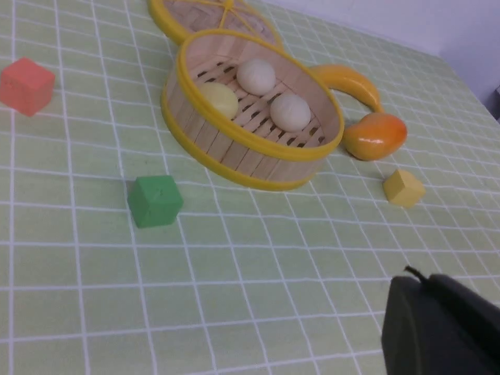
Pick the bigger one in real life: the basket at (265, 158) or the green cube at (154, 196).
The basket
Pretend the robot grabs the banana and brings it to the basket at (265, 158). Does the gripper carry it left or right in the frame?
Left
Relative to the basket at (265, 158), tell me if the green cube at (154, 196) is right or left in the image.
Left
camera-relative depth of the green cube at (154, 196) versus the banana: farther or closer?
Closer
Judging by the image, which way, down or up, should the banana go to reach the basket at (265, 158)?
Down
